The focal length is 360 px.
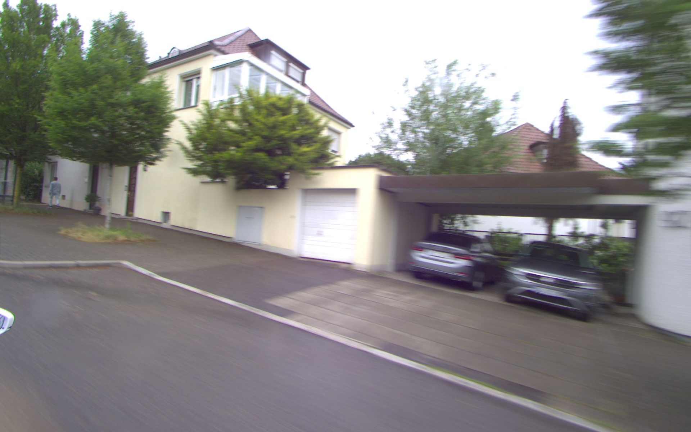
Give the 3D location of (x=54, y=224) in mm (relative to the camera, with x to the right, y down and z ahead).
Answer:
(-10495, -57, 12741)

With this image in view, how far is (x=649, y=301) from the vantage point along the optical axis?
754 centimetres

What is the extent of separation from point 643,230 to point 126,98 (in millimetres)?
13981

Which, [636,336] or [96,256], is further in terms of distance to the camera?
[96,256]

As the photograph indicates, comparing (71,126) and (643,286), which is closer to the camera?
(643,286)

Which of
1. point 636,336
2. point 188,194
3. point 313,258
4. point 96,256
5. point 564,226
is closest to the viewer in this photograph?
point 636,336

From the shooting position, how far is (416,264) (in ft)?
30.2

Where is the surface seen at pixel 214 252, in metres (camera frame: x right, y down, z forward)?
(-3.97, 0.76, 10.62)

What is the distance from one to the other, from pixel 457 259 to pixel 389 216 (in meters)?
2.62

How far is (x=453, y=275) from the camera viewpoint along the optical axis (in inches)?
342

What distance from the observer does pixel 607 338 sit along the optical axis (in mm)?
6148

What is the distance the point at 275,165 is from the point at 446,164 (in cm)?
896

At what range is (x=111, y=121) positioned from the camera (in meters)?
9.95

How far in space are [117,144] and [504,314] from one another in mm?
11109

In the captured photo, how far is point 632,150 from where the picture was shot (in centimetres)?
449

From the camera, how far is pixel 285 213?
37.7 ft

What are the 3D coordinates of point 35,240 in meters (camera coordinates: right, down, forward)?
(-7.69, 0.36, 8.76)

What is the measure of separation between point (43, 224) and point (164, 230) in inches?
147

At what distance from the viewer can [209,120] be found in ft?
33.4

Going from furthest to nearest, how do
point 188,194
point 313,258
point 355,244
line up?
point 188,194, point 313,258, point 355,244

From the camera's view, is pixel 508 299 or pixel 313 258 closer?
pixel 508 299

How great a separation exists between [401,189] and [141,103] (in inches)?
318

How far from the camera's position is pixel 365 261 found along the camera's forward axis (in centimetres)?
982
